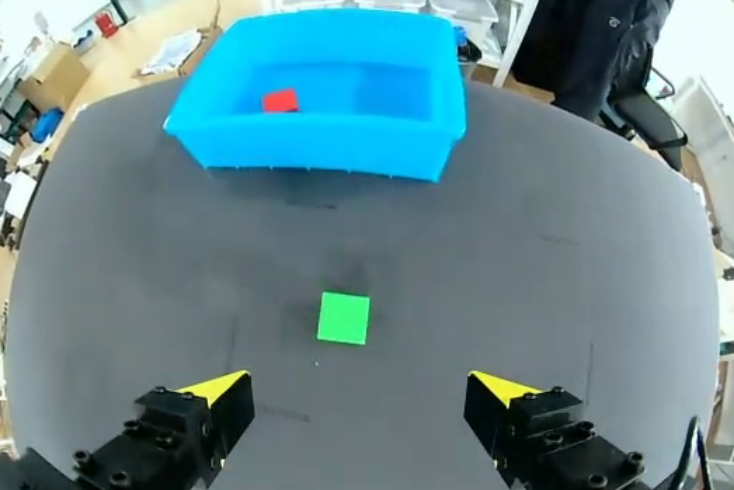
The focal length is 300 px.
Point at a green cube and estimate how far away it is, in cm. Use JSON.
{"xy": [344, 316], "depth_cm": 17.7}
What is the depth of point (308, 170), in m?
0.233
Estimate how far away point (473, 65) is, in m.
0.943
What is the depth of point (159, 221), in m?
0.221
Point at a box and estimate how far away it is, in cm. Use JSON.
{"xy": [320, 149], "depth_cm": 20.4}
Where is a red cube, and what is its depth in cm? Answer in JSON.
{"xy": [279, 101], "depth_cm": 21.7}
